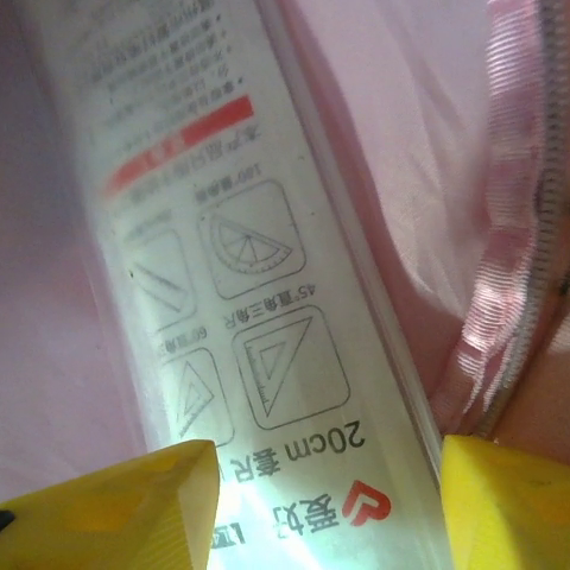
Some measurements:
Distance from the fingertips to the white ruler pack near (235,285): 4.5 cm.
